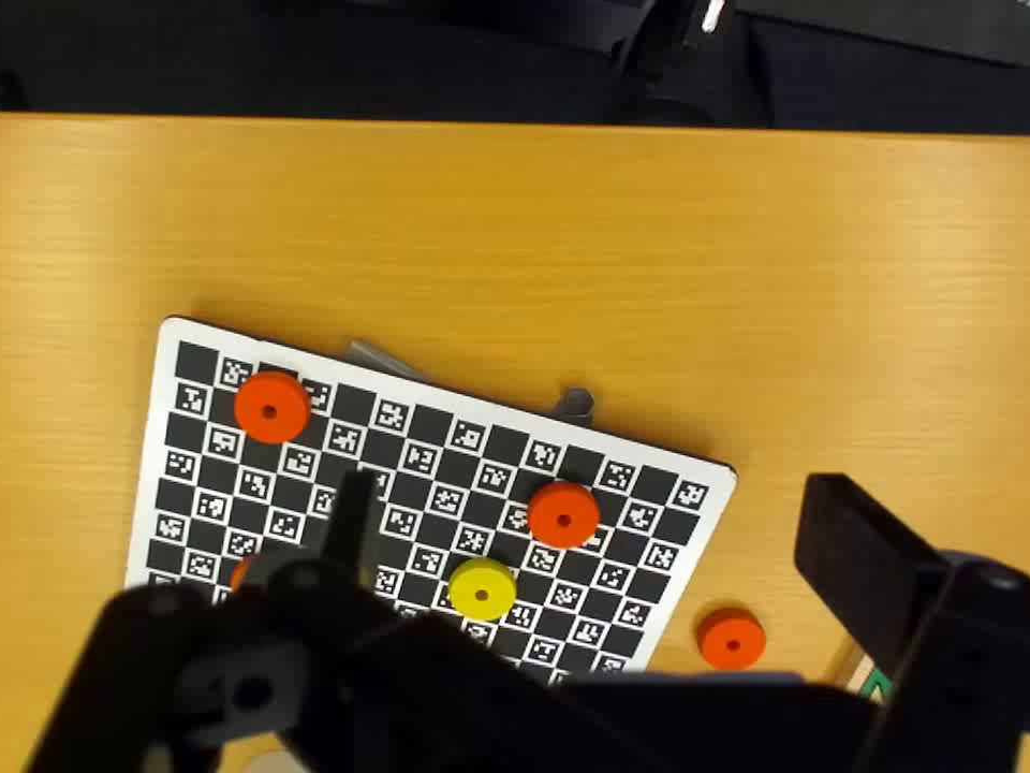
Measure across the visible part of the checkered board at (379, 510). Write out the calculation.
Physical size: about 29.8 cm
Edges: (143, 448), (681, 590)
Size in pixels = sqrt((681 - 143)^2 + (590 - 448)^2) = 556 px
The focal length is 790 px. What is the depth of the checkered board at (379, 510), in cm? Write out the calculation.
Distance from the camera = focal length * physical size / size in pixels = 790 * 29.8 / 556 = 42.3 cm
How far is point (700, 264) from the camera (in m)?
0.387
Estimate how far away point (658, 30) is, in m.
0.420
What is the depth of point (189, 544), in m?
0.433
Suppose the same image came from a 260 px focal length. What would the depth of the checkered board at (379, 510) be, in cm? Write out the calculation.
Distance from the camera = focal length * physical size / size in pixels = 260 * 29.8 / 556 = 13.9 cm
